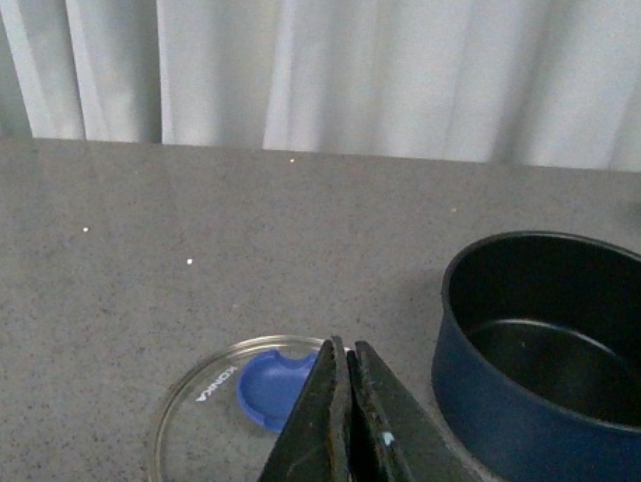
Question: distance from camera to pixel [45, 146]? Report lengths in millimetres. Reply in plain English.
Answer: Along the camera's viewing axis, pixel [45, 146] is 706 mm out.

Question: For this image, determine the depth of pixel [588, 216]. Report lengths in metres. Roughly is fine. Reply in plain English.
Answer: The distance from the camera to pixel [588, 216] is 0.60 m.

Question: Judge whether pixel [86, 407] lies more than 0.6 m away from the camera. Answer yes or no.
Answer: No

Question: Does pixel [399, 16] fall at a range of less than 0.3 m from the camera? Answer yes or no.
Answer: No

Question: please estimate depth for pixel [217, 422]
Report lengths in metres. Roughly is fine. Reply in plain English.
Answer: Along the camera's viewing axis, pixel [217, 422] is 0.36 m out.

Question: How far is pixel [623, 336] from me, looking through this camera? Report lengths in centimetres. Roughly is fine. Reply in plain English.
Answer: The estimated depth of pixel [623, 336] from the camera is 41 cm.

